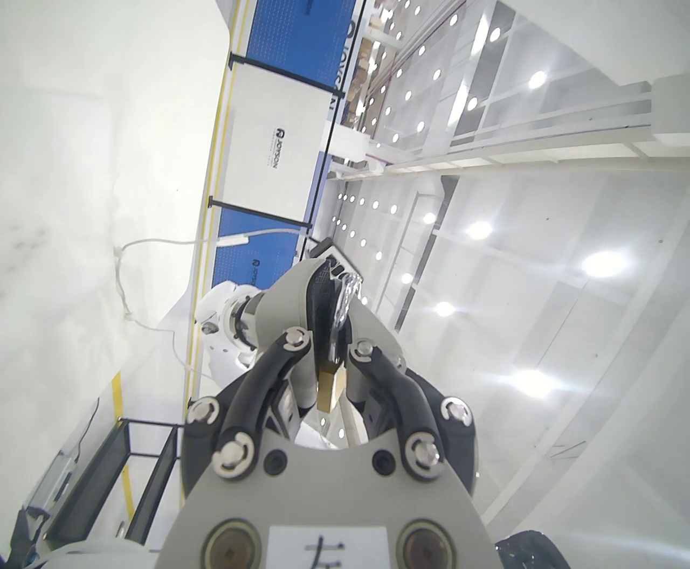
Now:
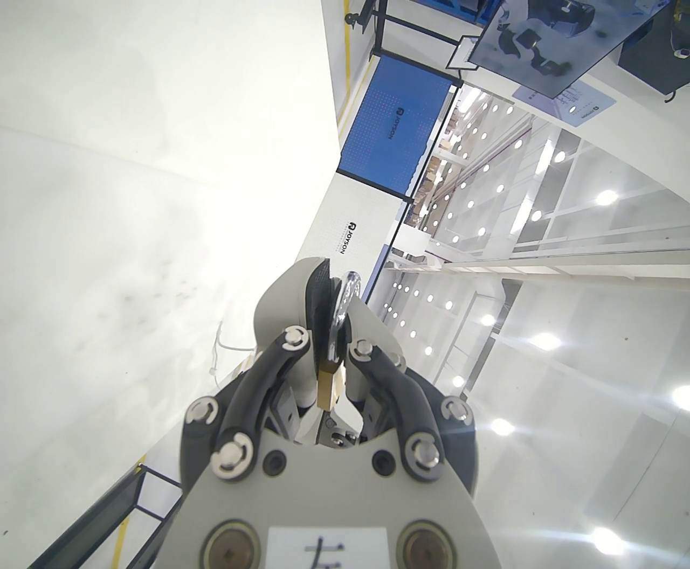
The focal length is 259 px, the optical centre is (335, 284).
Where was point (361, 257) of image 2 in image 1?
[298, 169]
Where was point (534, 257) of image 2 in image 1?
[470, 149]
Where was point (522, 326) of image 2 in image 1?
[459, 219]
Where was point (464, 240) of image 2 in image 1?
[404, 137]
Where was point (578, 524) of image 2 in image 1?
[508, 372]
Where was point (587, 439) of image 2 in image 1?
[513, 307]
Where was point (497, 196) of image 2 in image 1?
[434, 84]
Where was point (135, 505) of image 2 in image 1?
[129, 453]
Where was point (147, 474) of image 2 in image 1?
[131, 424]
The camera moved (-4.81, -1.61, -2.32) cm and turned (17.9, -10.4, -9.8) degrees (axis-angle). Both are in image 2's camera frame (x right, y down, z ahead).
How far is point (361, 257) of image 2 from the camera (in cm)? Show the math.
Match in image 1: (298, 169)
Lens distortion: small
Corrected for the turn = (298, 169) rotated by (-17.9, 10.4, 9.8) degrees = (358, 256)
Disparity in x = 358 - 361 = -3 px, too small to triangulate
Estimated depth ≈ 310.2 cm
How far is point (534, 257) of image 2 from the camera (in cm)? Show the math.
Match in image 1: (470, 149)
Lens distortion: too large to triangulate
Estimated depth ≈ 700.9 cm
